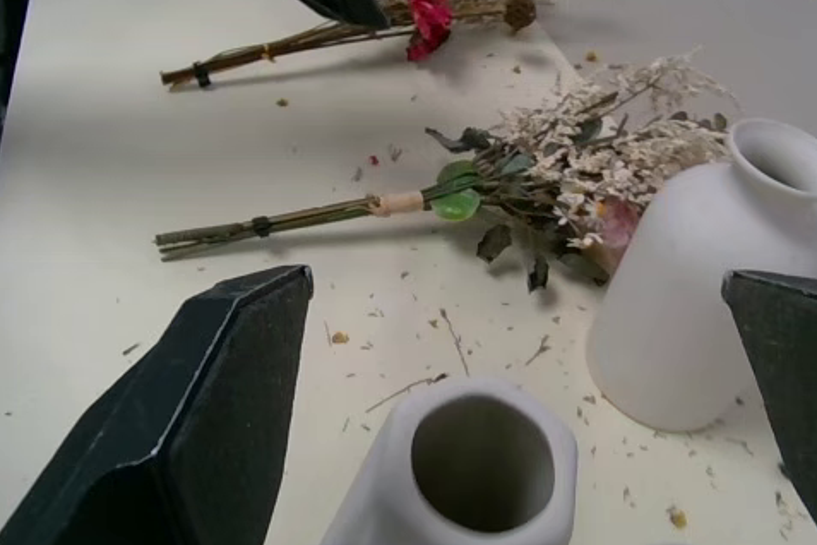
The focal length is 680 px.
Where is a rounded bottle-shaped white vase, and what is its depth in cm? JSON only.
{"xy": [665, 350], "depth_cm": 28.9}
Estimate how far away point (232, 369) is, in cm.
7.1
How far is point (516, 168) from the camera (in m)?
0.372
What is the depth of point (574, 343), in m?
0.350
